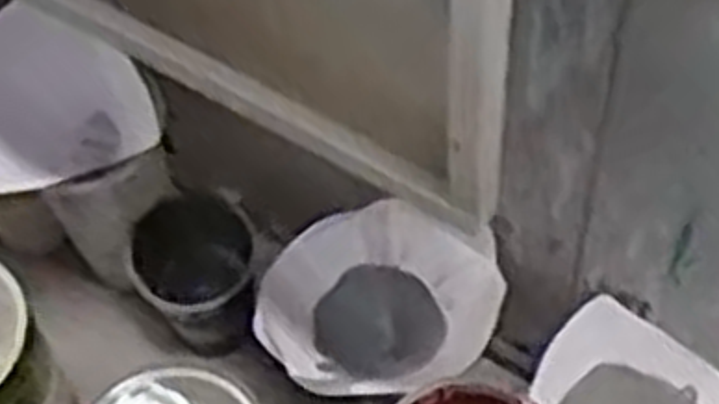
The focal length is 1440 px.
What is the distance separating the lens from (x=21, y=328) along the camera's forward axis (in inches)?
29.40

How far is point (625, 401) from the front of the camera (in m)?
0.76

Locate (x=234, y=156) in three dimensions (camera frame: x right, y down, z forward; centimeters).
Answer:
(-7.7, -2.7, 90.0)

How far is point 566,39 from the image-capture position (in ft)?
1.98

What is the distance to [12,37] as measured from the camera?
2.608ft

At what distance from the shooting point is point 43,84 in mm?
805

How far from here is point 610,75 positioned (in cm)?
60.5

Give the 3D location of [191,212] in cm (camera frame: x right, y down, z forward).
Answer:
(-9.4, 0.6, 82.5)

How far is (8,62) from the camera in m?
0.80

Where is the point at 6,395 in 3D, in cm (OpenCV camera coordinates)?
(-18.2, 10.0, 75.0)

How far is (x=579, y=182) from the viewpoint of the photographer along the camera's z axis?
26.63 inches

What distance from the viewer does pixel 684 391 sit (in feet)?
2.46
